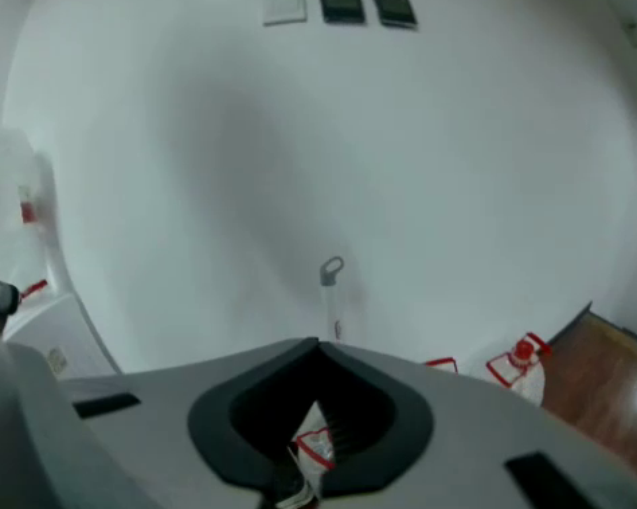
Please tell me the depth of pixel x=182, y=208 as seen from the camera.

Approximately 35.3 centimetres.

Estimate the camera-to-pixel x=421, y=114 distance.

Pixel x=421, y=114 sits about 32.9 centimetres away.

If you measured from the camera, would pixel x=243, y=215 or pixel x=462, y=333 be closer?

Pixel x=243, y=215 is in front.

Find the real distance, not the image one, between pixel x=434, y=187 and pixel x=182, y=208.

That's roughly 52.3 centimetres.

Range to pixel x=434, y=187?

Maybe 38.0 centimetres.

